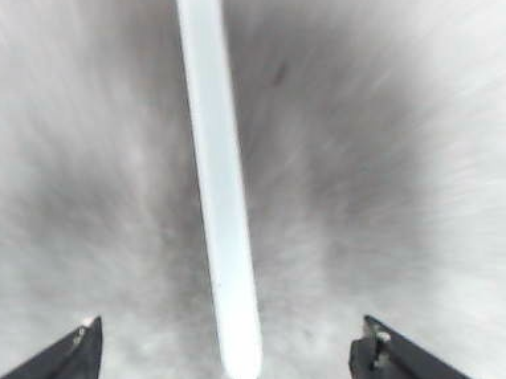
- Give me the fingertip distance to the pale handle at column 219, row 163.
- 8.0 centimetres
